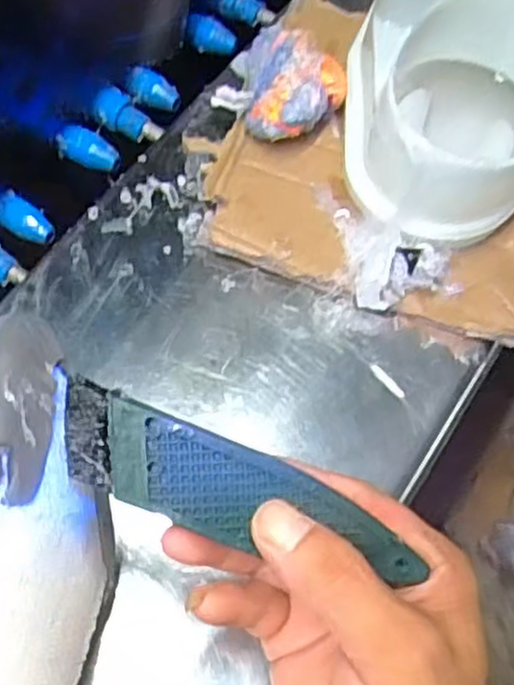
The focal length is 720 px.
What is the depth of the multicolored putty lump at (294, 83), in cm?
41.2
